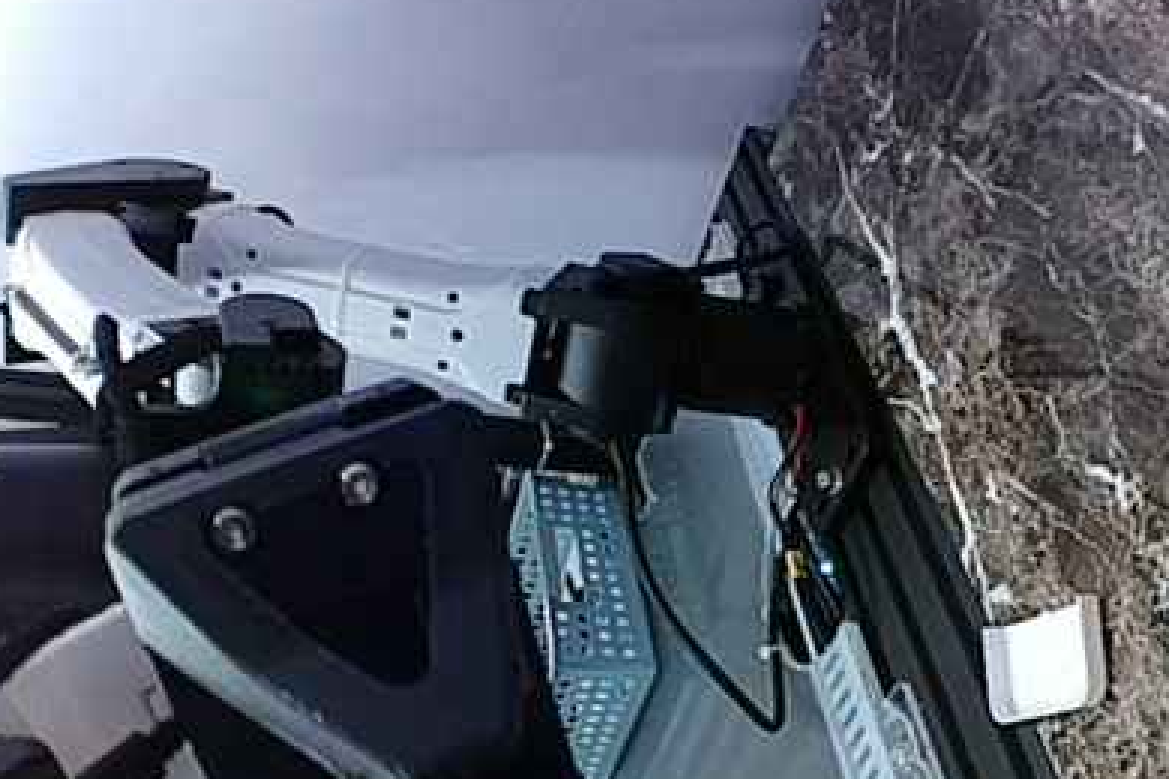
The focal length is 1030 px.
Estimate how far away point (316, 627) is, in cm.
15.4
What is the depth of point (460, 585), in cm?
13.4
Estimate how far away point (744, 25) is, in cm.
60.7
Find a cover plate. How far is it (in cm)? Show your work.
Pixel: (1047, 657)
Edge pixels: (1038, 616), (1054, 717)
Apparent size = sqrt((1054 - 1038)**2 + (717 - 616)**2) = 102 px
Physical size ~ 3.5 cm
Distance from the camera = focal length * physical size / apparent size = 1030 * 3.5 / 102 = 35.3 cm
